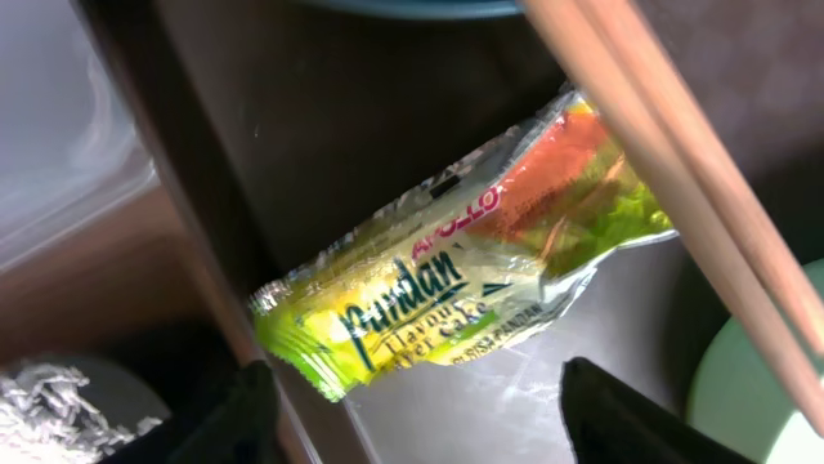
the yellow-green wrapper horizontal side vs hand: right
the yellow-green wrapper along-axis offset from the gripper tips (m): 0.039
vertical end effector jog to the yellow-green wrapper in wrist frame (m): 0.006 up
